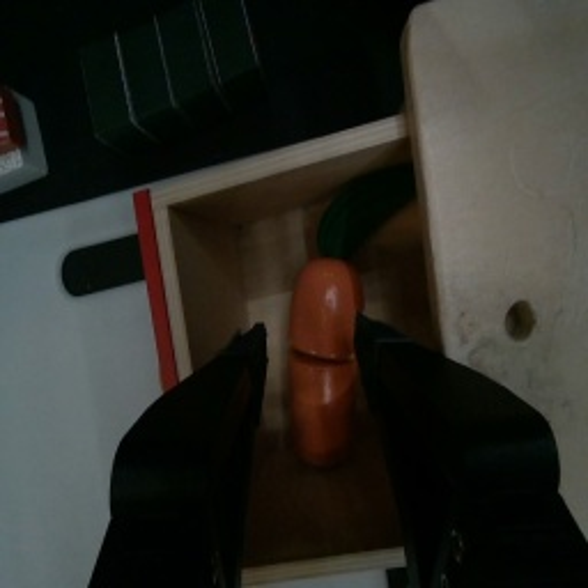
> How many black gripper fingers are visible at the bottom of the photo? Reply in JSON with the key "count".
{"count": 2}
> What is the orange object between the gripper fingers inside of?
A wooden box
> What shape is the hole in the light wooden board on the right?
Round
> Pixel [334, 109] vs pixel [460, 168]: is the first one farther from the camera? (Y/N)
Y
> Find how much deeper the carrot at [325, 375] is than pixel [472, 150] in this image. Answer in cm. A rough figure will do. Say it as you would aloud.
seven centimetres
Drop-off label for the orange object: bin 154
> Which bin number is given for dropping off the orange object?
Bin 154
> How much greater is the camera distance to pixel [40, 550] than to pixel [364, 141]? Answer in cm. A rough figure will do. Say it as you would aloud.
ten centimetres
